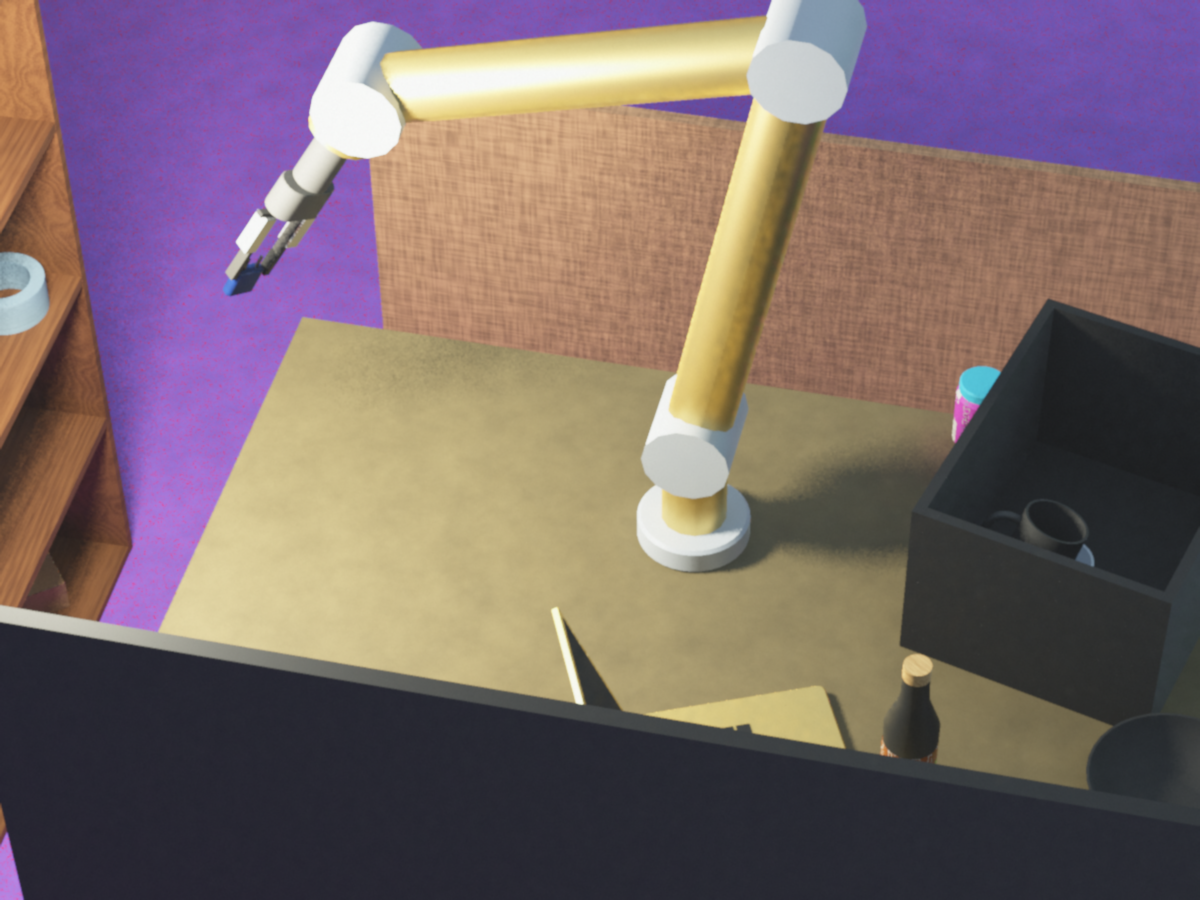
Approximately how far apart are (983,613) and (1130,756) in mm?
224

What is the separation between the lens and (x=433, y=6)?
531.2cm

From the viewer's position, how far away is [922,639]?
332.0cm

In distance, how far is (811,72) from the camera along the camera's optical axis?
114.35 inches

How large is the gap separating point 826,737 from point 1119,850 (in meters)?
0.640

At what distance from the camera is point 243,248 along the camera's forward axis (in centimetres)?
330.4

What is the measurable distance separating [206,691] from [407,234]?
1.426 meters

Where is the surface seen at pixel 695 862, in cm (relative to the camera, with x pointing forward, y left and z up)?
(278.7, -9.1, -39.4)

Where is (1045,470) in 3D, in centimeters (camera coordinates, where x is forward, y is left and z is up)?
(354.7, -54.2, -2.5)

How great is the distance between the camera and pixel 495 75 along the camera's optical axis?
10.108 feet

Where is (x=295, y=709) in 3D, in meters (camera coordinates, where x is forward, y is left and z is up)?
(2.765, 0.289, -0.246)

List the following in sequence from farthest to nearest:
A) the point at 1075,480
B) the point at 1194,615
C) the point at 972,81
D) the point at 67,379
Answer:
the point at 972,81, the point at 67,379, the point at 1075,480, the point at 1194,615

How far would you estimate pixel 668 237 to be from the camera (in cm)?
399.0

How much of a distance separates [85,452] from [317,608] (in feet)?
2.644

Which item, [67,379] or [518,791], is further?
[67,379]

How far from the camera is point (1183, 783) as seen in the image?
319.2 centimetres

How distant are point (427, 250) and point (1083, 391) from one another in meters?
1.048

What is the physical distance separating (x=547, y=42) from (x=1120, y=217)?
1.038 metres

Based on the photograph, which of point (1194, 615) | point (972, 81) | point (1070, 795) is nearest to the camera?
point (1070, 795)

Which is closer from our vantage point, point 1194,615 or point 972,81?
point 1194,615

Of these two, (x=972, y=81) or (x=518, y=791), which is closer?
(x=518, y=791)

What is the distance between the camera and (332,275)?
4.773 meters

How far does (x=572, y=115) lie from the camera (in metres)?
3.882
